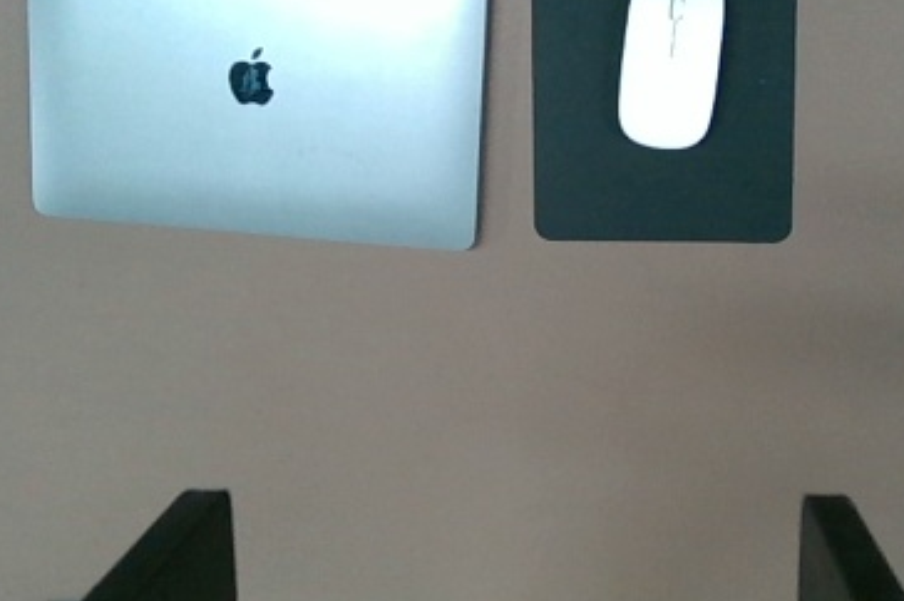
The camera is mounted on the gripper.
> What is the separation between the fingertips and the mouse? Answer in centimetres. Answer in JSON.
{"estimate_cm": 44.9}
